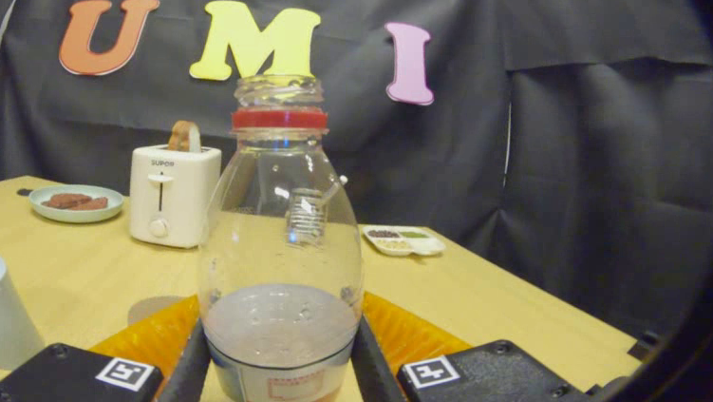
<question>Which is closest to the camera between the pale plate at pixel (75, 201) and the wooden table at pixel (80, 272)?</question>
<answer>That would be the wooden table.</answer>
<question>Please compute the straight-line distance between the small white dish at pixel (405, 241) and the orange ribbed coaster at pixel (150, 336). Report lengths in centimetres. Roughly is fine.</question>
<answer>roughly 55 centimetres</answer>
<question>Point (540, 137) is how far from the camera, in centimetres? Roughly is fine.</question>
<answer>Depth: 91 centimetres.</answer>
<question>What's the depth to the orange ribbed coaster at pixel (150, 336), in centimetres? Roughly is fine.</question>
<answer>About 9 centimetres.</answer>
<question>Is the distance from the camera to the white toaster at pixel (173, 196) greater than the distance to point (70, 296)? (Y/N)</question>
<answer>Y.</answer>
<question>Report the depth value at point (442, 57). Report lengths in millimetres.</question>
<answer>889 millimetres or so.</answer>
